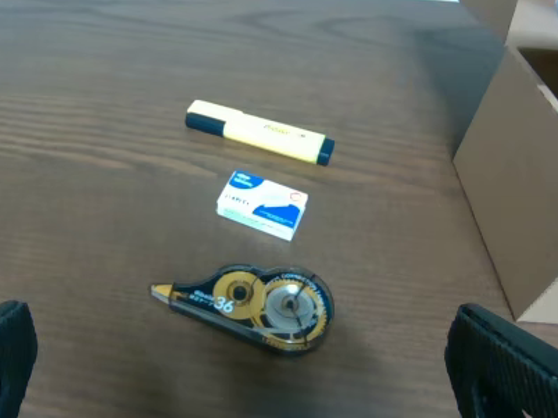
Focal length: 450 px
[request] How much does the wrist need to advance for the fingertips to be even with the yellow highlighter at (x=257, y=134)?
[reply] 24.9 cm
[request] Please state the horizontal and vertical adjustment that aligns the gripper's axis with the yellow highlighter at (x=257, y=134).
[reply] 1.5 cm to the right, 5.5 cm down
